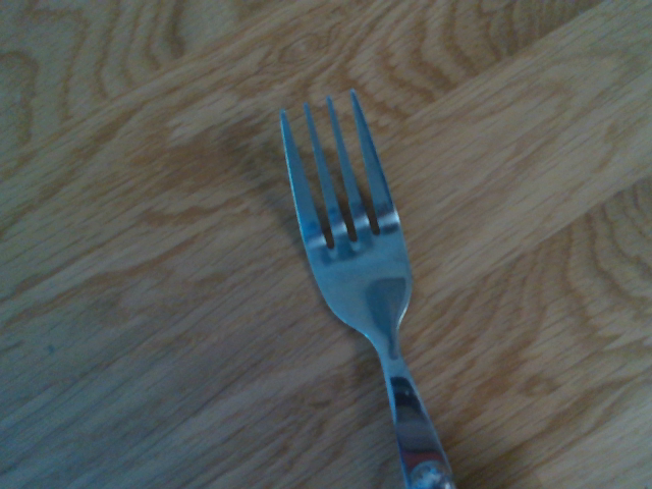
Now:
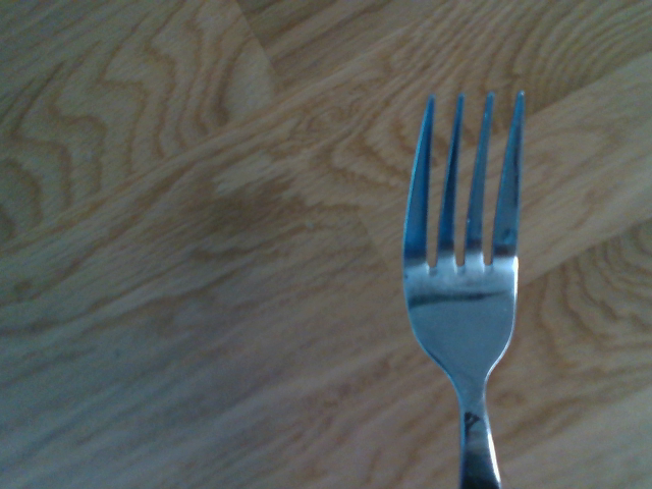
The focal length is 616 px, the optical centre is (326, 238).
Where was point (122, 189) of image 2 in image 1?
[54, 141]
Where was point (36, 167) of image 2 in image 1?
out of view
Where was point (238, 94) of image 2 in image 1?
[194, 23]
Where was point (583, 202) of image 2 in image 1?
[606, 140]
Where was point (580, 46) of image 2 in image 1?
out of view
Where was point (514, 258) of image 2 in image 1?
moved
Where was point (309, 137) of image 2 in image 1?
[281, 72]
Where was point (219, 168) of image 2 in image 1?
[173, 112]
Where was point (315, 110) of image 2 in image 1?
[287, 40]
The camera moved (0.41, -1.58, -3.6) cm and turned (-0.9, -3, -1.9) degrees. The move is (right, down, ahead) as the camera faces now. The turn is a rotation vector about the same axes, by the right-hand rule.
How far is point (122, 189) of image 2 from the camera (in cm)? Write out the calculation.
In image 1: (54, 141)
Lens distortion: small
Without the rotation = (54, 141) rotated by (0.9, 3, 1.9) degrees = (94, 125)
Parallax in y = 125 − 189 = -64 px
Pixels from centre = 125 − 238 = -113 px
Depth = (focal length × move down − pixels from centre × move ahead) ÷ parallax = (616 × (-1.58) − (-113) × (-3.6)) ÷ (-64) = (-973.28 − 406.8) ÷ (-64) = -1380.08 ÷ (-64) = 21.6 cm
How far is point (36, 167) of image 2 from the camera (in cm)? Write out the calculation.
In image 1: out of view, so can't triangulate
Depth by eye ≈ 22.1 cm
